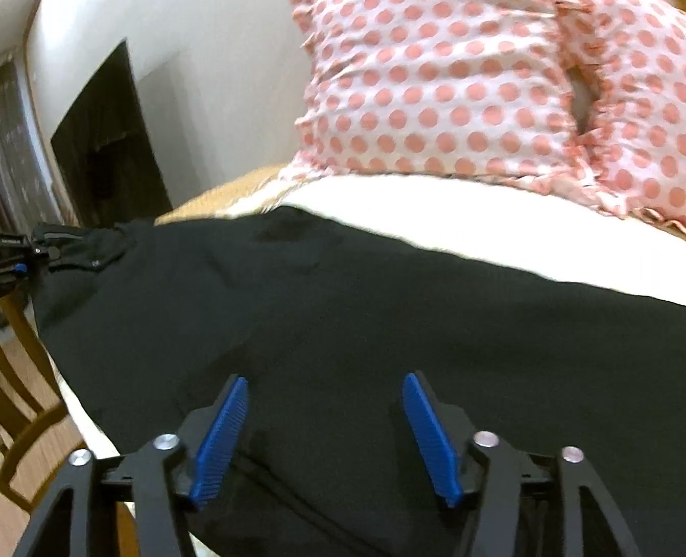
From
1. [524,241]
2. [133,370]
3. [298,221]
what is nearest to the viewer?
[133,370]

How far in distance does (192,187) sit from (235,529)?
1.026 metres

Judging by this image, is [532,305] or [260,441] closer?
[260,441]

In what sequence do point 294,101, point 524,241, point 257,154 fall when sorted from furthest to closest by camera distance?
point 257,154 → point 294,101 → point 524,241

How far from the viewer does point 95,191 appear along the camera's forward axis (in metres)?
0.926

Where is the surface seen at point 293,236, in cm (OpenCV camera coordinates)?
(-4.2, -3.7, 26.9)

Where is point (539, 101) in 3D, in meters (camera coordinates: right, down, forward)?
(0.255, -0.233, 0.302)

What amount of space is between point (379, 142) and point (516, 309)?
1.127 feet

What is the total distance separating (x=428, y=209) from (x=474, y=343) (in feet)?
0.679

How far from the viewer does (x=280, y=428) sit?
0.126 m

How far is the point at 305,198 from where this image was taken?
0.418 meters

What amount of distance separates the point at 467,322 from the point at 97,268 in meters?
0.373

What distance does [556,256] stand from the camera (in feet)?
0.726

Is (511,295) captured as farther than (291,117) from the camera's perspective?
No

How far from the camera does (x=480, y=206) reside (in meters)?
0.314

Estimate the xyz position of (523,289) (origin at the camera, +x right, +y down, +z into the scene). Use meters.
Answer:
(0.113, 0.005, 0.174)

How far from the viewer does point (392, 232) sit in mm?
292

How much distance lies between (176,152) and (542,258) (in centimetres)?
103.3

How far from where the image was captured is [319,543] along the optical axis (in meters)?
0.084

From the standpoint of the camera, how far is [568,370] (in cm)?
12.3

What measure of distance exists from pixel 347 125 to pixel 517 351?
410mm

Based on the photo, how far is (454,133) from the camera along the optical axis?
14.37 inches

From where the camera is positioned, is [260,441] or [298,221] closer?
[260,441]
